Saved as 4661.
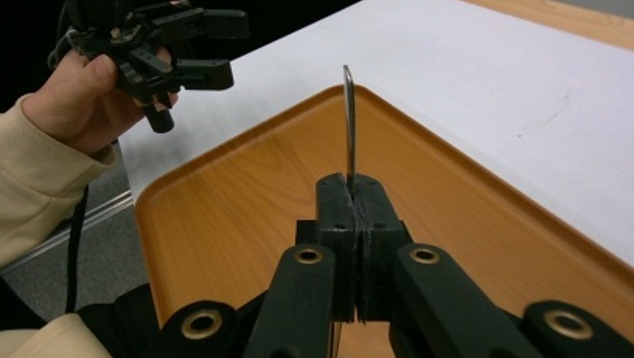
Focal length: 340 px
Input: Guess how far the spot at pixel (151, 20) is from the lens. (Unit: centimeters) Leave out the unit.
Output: 29.9
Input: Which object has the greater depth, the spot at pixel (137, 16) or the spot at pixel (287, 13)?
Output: spot at pixel (287, 13)
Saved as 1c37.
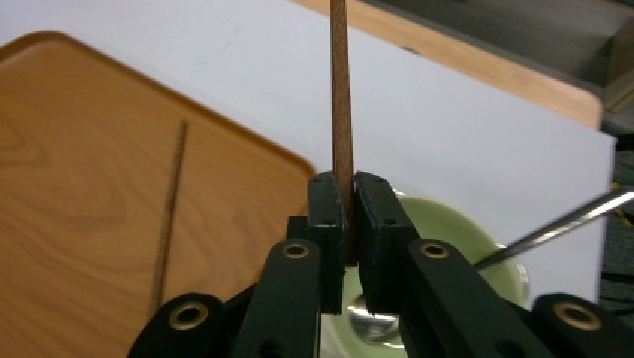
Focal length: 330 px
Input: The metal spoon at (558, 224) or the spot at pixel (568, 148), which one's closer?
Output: metal spoon at (558, 224)
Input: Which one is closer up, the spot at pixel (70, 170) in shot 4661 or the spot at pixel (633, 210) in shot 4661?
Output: spot at pixel (633, 210) in shot 4661
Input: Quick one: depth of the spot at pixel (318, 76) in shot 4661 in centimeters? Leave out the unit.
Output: 42.5
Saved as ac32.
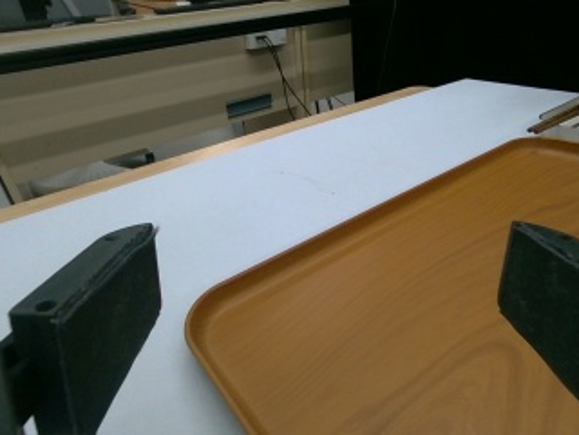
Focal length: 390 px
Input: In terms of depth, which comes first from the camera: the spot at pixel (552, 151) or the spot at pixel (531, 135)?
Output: spot at pixel (552, 151)
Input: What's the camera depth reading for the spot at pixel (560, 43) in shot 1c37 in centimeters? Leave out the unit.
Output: 148.3
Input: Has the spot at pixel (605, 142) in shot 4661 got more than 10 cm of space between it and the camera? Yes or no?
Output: Yes
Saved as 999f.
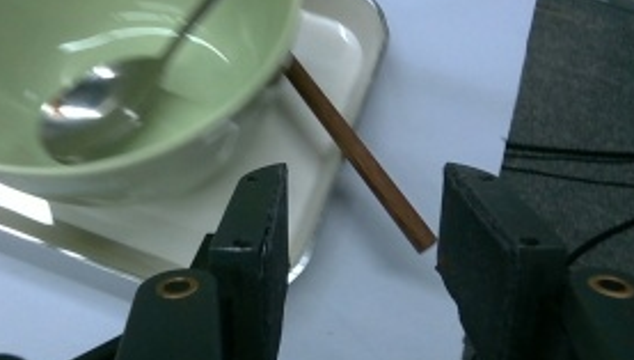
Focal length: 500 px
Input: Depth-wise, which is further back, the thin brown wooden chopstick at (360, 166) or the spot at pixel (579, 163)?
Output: spot at pixel (579, 163)
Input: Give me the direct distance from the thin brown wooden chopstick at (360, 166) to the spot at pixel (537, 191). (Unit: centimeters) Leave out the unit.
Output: 82.7
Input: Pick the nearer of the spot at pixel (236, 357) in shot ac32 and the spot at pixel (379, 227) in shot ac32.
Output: spot at pixel (236, 357) in shot ac32
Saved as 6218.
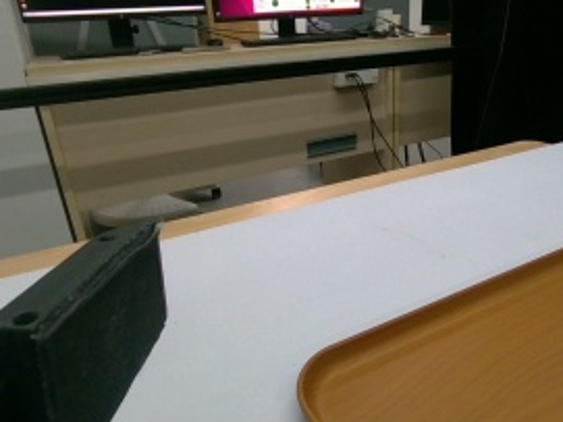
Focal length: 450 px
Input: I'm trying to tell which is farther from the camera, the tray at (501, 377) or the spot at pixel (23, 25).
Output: spot at pixel (23, 25)
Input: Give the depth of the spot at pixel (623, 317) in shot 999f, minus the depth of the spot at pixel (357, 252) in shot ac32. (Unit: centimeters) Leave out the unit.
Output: -19.9
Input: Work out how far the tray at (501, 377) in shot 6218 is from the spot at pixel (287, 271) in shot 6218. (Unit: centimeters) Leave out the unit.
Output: 17.4
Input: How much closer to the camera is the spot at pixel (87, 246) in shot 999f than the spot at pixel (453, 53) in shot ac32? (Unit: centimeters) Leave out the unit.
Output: 111.7
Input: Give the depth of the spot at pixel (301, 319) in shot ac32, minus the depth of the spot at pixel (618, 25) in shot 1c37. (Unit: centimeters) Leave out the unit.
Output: -137.7
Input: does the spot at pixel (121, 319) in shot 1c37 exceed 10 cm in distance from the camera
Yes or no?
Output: Yes
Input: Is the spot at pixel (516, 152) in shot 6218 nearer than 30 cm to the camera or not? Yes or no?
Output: No
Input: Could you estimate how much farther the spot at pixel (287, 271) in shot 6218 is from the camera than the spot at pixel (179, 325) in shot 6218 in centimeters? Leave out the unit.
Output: 5.3
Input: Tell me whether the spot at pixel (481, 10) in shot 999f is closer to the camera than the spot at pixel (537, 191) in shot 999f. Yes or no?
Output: Yes
